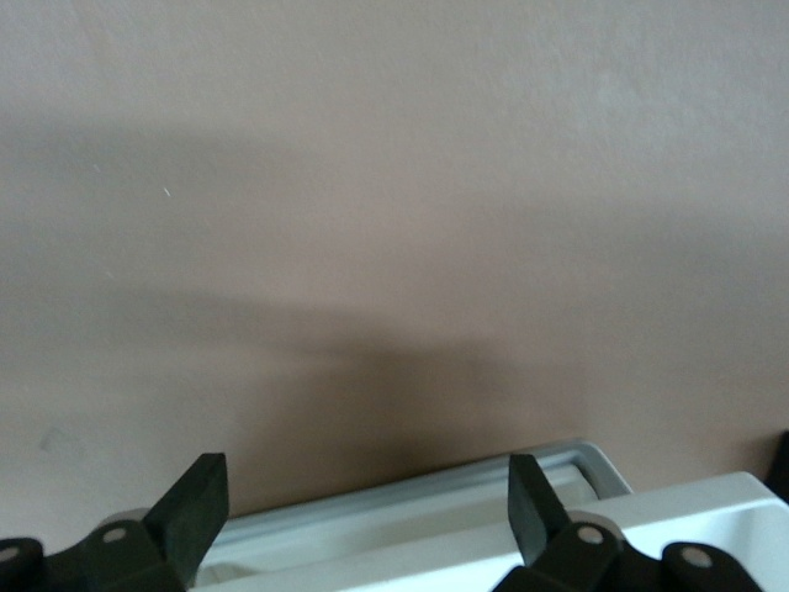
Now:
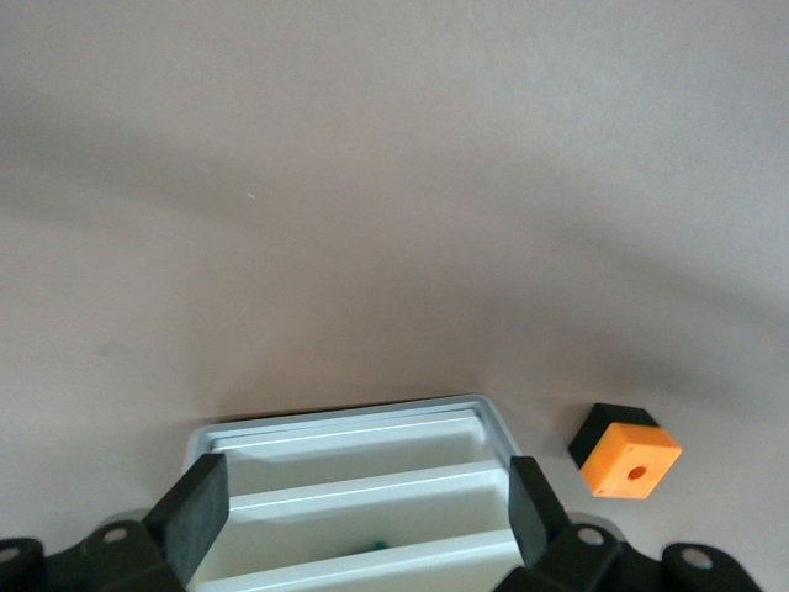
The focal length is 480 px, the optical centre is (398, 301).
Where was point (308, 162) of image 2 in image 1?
[230, 122]
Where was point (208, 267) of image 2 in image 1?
[139, 303]
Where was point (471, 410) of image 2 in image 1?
[571, 465]
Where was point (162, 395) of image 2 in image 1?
[129, 492]
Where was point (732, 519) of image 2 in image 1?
out of view
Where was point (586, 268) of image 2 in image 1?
[711, 206]
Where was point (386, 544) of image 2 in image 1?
out of view
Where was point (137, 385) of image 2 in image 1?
[96, 482]
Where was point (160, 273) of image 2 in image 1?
[81, 323]
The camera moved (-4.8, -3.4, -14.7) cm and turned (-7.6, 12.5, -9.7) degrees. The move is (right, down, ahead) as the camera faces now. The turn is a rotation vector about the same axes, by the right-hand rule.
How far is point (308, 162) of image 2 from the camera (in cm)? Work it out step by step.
Same point in image 1: (230, 122)
Lens distortion: small
With the camera's turn undone = (230, 122) rotated by (7.6, -12.5, 9.7) degrees = (130, -20)
Parallax in y = -20 - 162 = -182 px
Pixels from centre = -20 - 301 = -321 px
Depth = (focal length * move down - pixels from centre * move ahead) / parallax = (480 * (-3.4) - (-321) * (-14.7)) / (-182) = (-1632 - 4718.7) / (-182) = -6350.7 / (-182) = 34.9 cm
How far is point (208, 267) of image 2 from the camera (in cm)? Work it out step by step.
Same point in image 1: (139, 303)
Lens distortion: small
With the camera's turn undone = (139, 303) rotated by (7.6, -12.5, 9.7) degrees = (-12, 172)
Parallax in x = -12 - 208 = -220 px
Pixels from centre = -12 - 398 = -410 px
Depth = (focal length * move right - pixels from centre * move ahead) / parallax = (480 * (-4.8) - (-410) * (-14.7)) / (-220) = (-2304 - 6027) / (-220) = -8331 / (-220) = 37.9 cm
